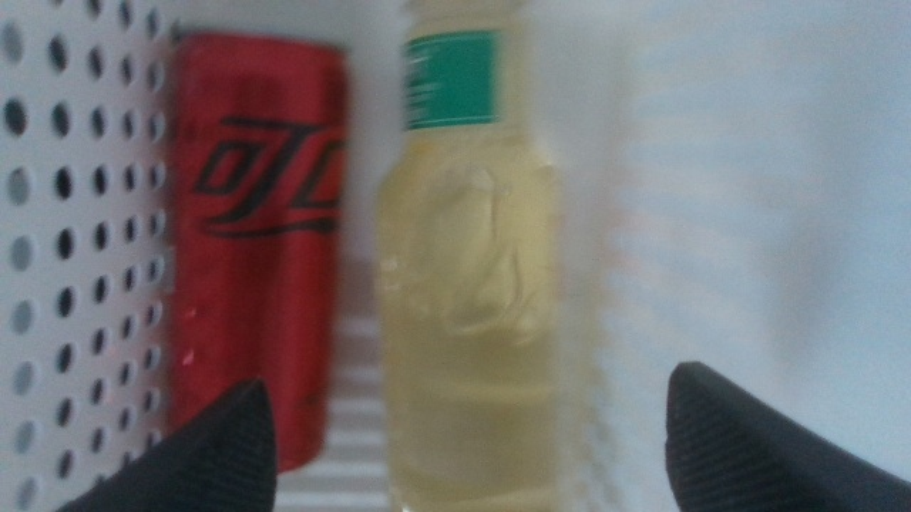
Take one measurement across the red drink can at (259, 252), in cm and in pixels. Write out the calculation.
True span ≈ 5.2 cm
Endpoints: (175, 247), (337, 257)
Span in the image = √((337 - 175)² + (257 - 247)²) = 162 px
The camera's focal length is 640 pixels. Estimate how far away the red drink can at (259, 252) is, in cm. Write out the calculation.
Depth = focal length · true span / span in the image = 640 · 5.2 / 162 = 20.5 cm
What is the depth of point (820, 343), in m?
0.27
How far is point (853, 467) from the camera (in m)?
0.08
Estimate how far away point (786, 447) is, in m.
0.09
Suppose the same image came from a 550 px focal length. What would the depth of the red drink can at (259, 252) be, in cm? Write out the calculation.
Depth = focal length · true span / span in the image = 550 · 5.2 / 162 = 17.7 cm
